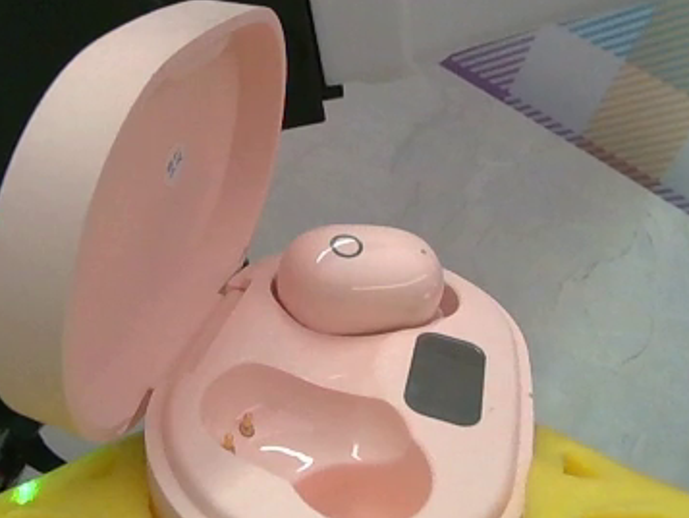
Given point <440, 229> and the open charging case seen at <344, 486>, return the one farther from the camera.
Point <440, 229>, by depth.
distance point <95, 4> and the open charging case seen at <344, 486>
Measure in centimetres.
Somewhere around 7.6 centimeters.
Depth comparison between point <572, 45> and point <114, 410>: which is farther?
Point <572, 45> lies farther out.
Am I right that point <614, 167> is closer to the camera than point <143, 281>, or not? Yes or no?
no
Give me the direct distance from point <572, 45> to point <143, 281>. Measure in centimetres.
73.8 centimeters
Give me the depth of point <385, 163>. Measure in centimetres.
The depth is 59.9 centimeters.
